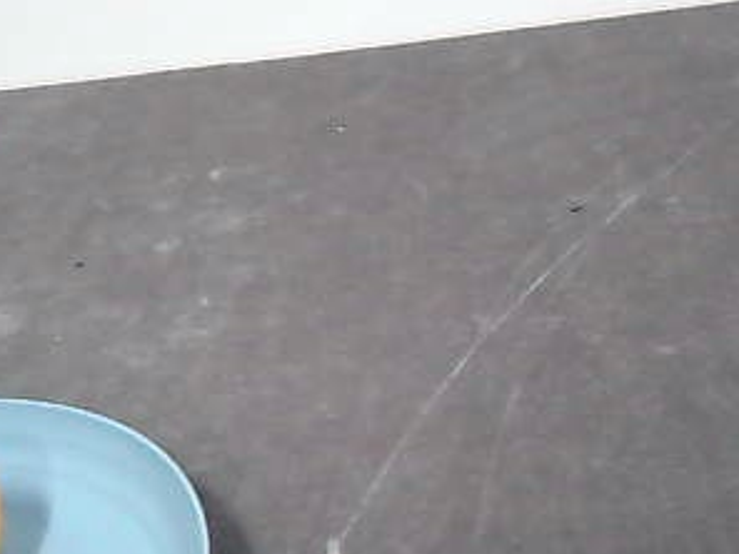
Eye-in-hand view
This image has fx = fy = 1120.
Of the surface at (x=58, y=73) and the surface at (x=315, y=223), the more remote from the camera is the surface at (x=58, y=73).
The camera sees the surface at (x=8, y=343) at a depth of 45.5 cm.
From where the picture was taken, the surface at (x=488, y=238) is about 49.6 cm away.
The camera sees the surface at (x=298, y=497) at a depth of 34.5 cm.
